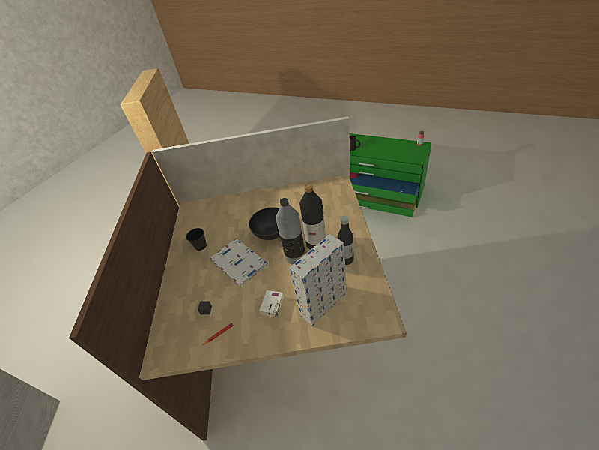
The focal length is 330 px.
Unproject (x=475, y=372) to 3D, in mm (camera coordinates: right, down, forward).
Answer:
(913, 762, 1714)

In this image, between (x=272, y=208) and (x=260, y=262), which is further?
(x=272, y=208)

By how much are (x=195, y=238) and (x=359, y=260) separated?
74.6 centimetres

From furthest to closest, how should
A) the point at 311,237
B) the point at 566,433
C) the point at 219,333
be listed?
the point at 566,433
the point at 311,237
the point at 219,333

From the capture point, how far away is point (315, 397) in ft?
5.66

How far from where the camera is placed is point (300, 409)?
5.555 ft

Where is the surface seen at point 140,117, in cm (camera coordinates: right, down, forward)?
(-97.5, -65.9, 202.9)

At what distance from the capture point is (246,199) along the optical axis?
171.4cm

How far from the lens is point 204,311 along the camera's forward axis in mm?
1239

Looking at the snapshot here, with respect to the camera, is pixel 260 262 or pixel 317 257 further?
pixel 260 262

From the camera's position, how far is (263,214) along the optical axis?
5.063 ft

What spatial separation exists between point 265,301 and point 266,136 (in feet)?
2.52

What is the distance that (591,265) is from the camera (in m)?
2.06

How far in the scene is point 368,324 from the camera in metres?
1.14

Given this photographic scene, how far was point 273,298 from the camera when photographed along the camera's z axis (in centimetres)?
123.3

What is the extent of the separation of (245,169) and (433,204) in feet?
5.40

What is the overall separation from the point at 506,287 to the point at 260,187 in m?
1.61
